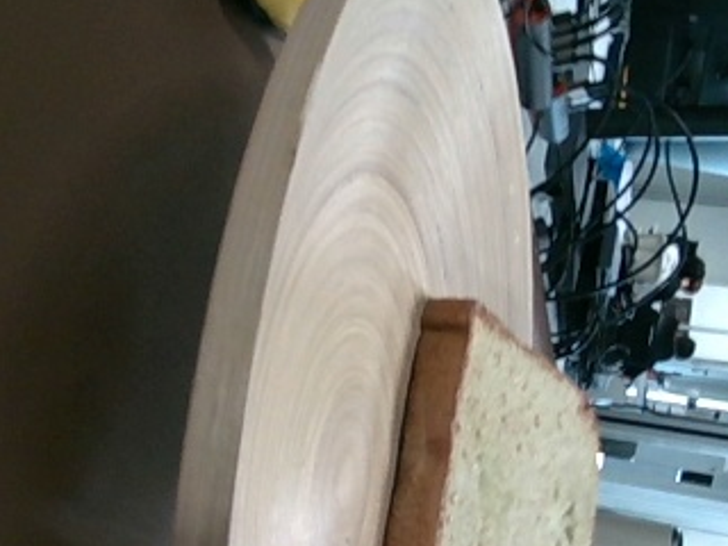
Quick check: how far is pixel 185,292 from pixel 108,28?
(1) 0.081 meters (2) 0.121 meters
(1)
What's the distance from my viewpoint to the plate at 310,396?
(1) 0.121 meters (2) 0.036 meters (3) 0.066 meters (4) 0.224 meters
(4)
Give me the range from the camera to pixel 108,28.
(1) 0.576 meters (2) 0.936 meters (3) 0.354 meters (4) 0.218 meters
(4)
Give the depth of pixel 408,524 relative to the camera.
(1) 0.272 meters (2) 0.151 meters
(1)
Which of these two is further from the camera: pixel 301,469, pixel 442,119?
(1) pixel 442,119 (2) pixel 301,469
(1)
How far off is pixel 654,23 from whoever took this picture?
(1) 1.125 meters (2) 0.539 meters (3) 0.779 meters
(1)
Depth estimate for pixel 185,292, please.
(1) 2.089 meters (2) 0.263 meters (3) 0.525 meters (4) 1.047 meters
(2)
